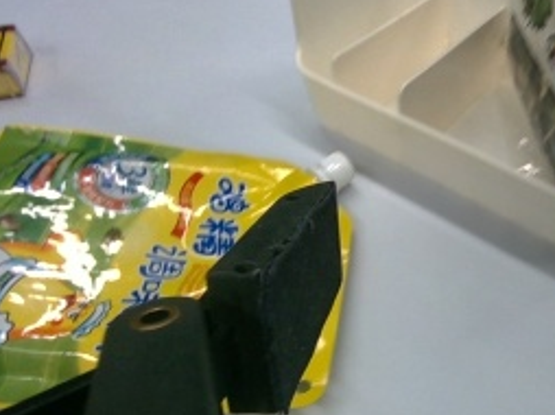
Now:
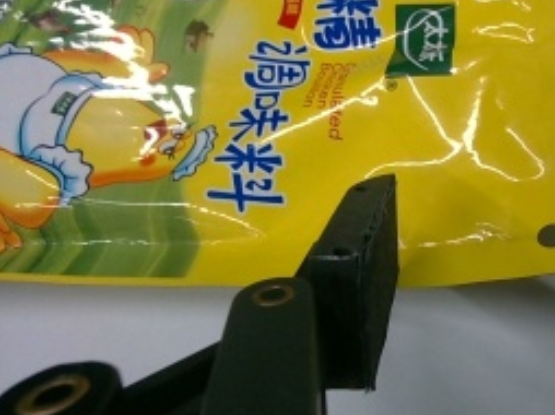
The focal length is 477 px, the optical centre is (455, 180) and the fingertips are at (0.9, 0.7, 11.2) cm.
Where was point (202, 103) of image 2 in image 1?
[105, 284]
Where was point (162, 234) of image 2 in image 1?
[54, 374]
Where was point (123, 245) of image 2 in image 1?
[21, 381]
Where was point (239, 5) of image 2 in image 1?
[146, 220]
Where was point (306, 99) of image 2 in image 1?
[179, 287]
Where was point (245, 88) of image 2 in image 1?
[138, 276]
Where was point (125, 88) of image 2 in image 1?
[52, 270]
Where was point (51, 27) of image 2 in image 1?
[8, 225]
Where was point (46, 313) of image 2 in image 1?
out of view
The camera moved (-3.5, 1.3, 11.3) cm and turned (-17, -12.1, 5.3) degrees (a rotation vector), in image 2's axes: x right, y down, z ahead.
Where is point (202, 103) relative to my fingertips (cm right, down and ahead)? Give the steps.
Match in image 1: (105, 284)
Lens distortion: small
Corrected for the turn = (105, 284) rotated by (17, 12.1, -5.3) degrees = (251, 160)
Parallax in y = 160 - 103 = 57 px
Pixels from centre = 160 - 180 = -20 px
Depth = (focal length * move down - pixels from centre * move ahead) / parallax = (477 * 1.3 - (-20) * 11.3) / 57 = (620.1 - (-226)) / 57 = 846.1 / 57 = 14.8 cm
Right of the camera = (x - centre x) * depth / focal length = (202 - 455) * 14.8 / 477 = -7.8 cm
Down from the camera = (y - centre y) * depth / focal length = (103 - 180) * 14.8 / 477 = -2.4 cm
From the fingertips = (right, down, depth) - fingertips = (-7.8, -2.4, 14.8) - (0.9, 0.7, 11.2) = (-8.7, -3.1, 3.6) cm
If I closed now, would that point be between the fingertips? no
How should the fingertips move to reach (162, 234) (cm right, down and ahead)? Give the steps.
Match in image 1: (54, 374)
Lens distortion: small
Corrected for the turn = (54, 374) rotated by (17, 12.1, -5.3) degrees = (232, 233)
Parallax in x = 232 - 162 = 70 px
Pixels from centre = 232 - 455 = -223 px
Depth = (focal length * move right - pixels from centre * move ahead) / parallax = (477 * (-3.5) - (-223) * 11.3) / 70 = (-1669.5 - (-2519.9)) / 70 = 850.4 / 70 = 12.1 cm
Right of the camera = (x - centre x) * depth / focal length = (162 - 455) * 12.1 / 477 = -7.4 cm
Down from the camera = (y - centre y) * depth / focal length = (234 - 180) * 12.1 / 477 = 1.4 cm
From the fingertips = (right, down, depth) - fingertips = (-7.4, 1.4, 12.1) - (0.9, 0.7, 11.2) = (-8.3, 0.7, 0.9) cm
If I closed now, would that point be between the fingertips? no
